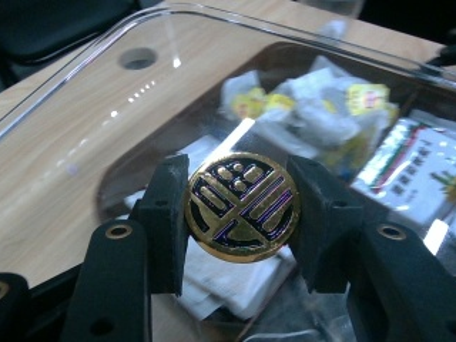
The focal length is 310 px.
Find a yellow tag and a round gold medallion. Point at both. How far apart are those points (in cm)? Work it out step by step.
Yellow tag: at (366, 96), depth ~ 27.1 cm
Round gold medallion: at (242, 201), depth ~ 9.1 cm
Offset across the image ~ 15.0 cm
Depth offset = 27.1 - 9.1 = 18.0 cm
Total distance = sqrt(offset across the image**2 + depth offset**2) = sqrt(15.0**2 + 18.0**2) = 23.4 cm
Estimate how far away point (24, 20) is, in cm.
80.2
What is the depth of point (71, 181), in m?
0.278
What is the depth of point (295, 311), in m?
0.163
